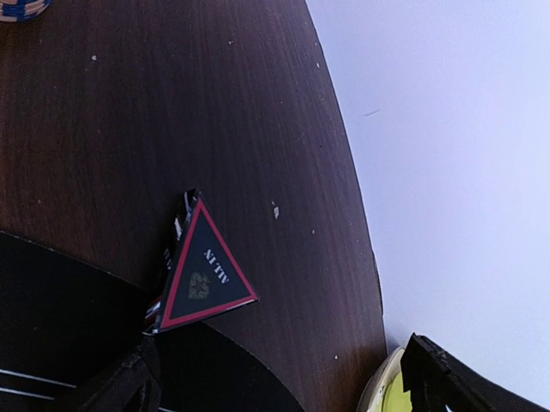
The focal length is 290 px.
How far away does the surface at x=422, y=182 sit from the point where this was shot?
12 in
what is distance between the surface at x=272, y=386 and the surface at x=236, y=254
3 in
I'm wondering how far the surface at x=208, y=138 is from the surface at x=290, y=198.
3 in
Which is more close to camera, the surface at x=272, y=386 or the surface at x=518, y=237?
the surface at x=272, y=386
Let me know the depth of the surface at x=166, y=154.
5 in
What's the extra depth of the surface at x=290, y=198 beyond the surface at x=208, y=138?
2 in
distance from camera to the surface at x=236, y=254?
6 in
